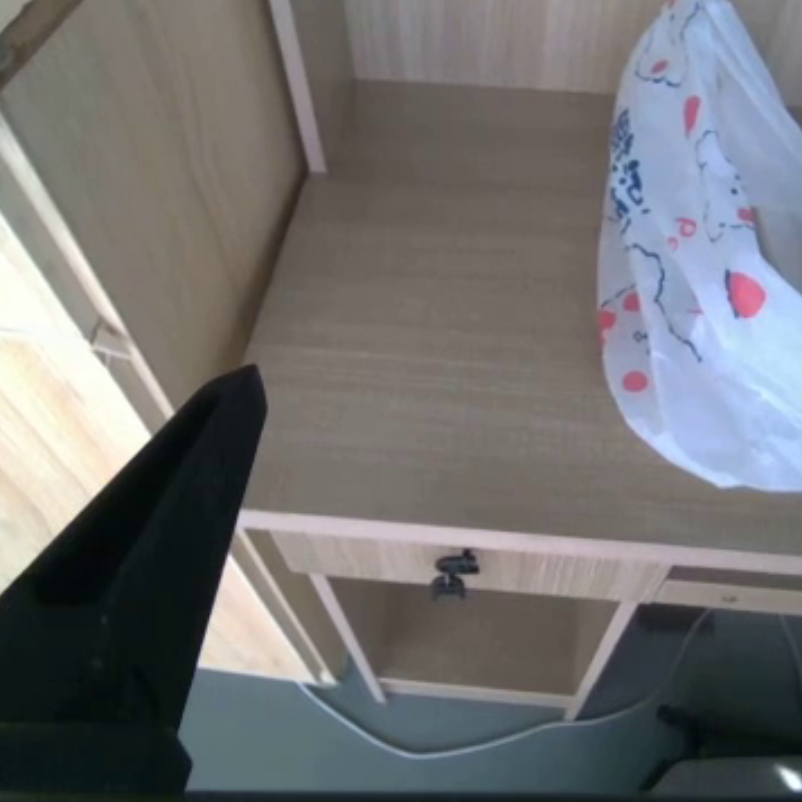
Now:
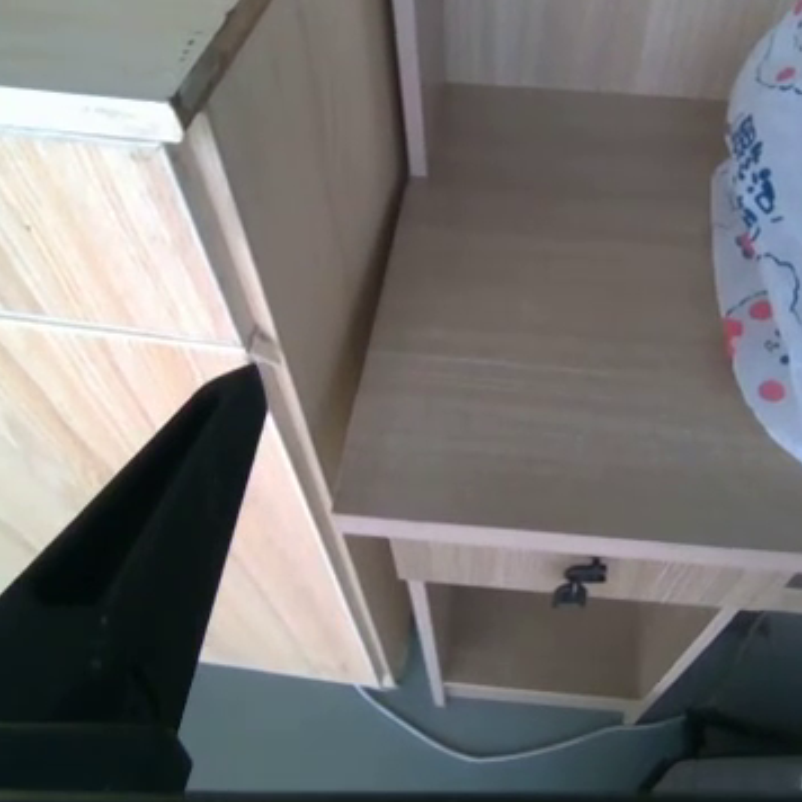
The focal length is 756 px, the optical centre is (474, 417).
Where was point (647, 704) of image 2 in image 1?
[581, 699]
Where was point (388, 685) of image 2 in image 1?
[328, 682]
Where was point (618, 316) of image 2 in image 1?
[502, 309]
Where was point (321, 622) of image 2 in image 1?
[241, 618]
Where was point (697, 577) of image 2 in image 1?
[578, 569]
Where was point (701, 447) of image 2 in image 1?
[572, 438]
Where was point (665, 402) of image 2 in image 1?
[540, 394]
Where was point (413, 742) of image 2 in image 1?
[352, 738]
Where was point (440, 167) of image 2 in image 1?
[341, 163]
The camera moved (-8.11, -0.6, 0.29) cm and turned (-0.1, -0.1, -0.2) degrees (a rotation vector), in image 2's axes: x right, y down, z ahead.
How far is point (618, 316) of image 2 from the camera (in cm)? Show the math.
Same point in image 1: (502, 309)
Lens distortion: small
With the camera's turn undone = (502, 309) rotated by (0.1, 0.1, 0.2) degrees = (504, 308)
Parallax in x = 504 - 618 = -114 px
Pixels from centre = 504 - 474 = 30 px
Depth = (focal length × move right - pixels from centre × move ahead) / parallax = (756 × (-8.11) - 30 × 0.29) / (-114) = (-6131.16 - 8.7) / (-114) = -6139.86 / (-114) = 53.9 cm
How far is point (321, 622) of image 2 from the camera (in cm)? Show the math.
Same point in image 1: (241, 618)
Lens distortion: small
With the camera's turn undone = (241, 618) rotated by (0.1, 0.1, 0.2) degrees = (242, 616)
Parallax in x = 242 - 321 = -79 px
Pixels from centre = 242 - 474 = -232 px
Depth = (focal length × move right - pixels from centre × move ahead) / parallax = (756 × (-8.11) - (-232) × 0.29) / (-79) = (-6131.16 - (-67.28)) / (-79) = -6063.88 / (-79) = 76.8 cm
